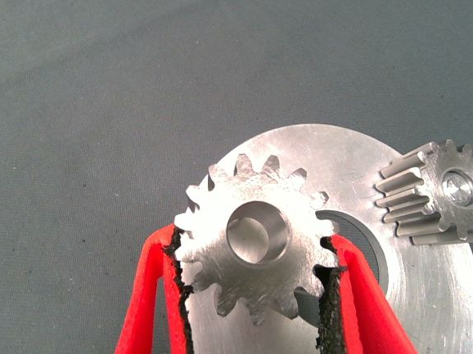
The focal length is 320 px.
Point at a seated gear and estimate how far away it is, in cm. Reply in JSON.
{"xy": [436, 194], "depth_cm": 12.0}
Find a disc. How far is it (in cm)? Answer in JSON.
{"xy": [342, 167], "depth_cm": 14.8}
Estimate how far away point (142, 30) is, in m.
0.17
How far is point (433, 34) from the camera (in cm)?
19.0
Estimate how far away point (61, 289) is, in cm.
12.5
